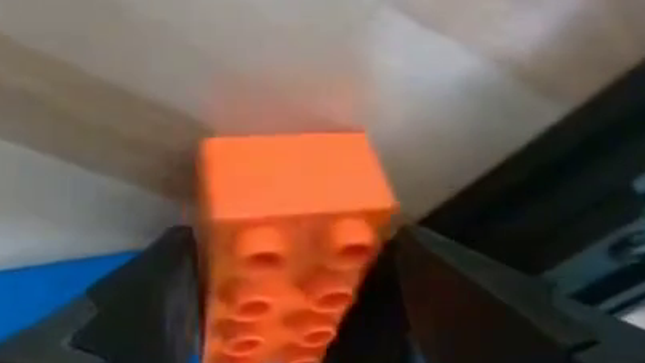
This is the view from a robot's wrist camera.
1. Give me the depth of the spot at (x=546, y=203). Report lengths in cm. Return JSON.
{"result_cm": 12.0}
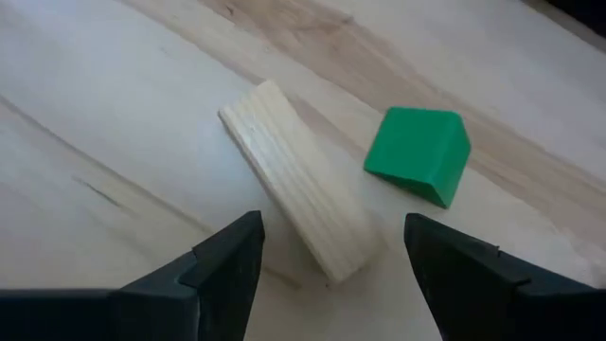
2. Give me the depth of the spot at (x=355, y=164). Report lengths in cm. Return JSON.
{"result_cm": 13.0}
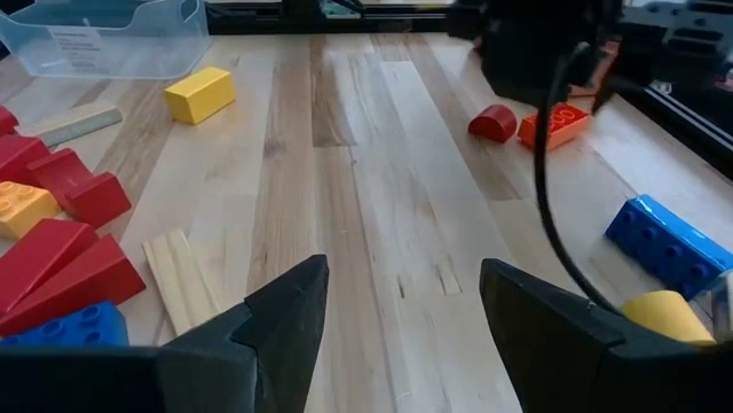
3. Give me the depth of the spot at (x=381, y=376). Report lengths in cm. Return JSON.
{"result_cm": 19.0}
